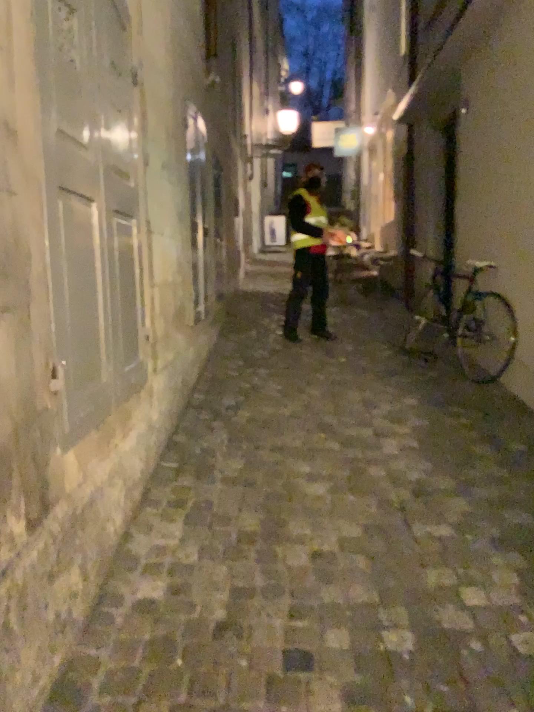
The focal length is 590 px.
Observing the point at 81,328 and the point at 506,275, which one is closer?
the point at 81,328

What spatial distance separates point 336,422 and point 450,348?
183 centimetres

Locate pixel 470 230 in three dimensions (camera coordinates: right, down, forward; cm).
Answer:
(161, -92, 461)

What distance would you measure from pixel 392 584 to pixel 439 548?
0.31 m

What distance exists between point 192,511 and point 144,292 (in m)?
1.11

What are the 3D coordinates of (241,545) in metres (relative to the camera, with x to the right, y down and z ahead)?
(-0.09, 0.75, 2.24)

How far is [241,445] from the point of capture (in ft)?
10.6

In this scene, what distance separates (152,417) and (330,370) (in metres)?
2.08

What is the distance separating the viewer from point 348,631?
181 centimetres

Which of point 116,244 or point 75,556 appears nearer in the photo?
point 75,556

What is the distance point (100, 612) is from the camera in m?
1.84

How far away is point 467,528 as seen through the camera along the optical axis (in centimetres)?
237

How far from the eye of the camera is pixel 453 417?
3.60m

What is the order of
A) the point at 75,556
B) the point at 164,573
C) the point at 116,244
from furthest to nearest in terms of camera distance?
the point at 116,244
the point at 164,573
the point at 75,556

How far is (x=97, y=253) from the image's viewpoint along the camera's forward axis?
2.10 meters

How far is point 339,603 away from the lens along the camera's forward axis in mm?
1930

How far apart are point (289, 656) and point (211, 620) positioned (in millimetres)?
277

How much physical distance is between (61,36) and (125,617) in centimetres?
177

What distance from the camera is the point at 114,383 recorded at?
92.4 inches

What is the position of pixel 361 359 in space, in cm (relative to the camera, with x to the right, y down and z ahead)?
(82, 9, 499)

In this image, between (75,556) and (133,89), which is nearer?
(75,556)

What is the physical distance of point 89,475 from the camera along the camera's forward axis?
196cm

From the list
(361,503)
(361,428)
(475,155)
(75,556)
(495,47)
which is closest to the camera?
(75,556)
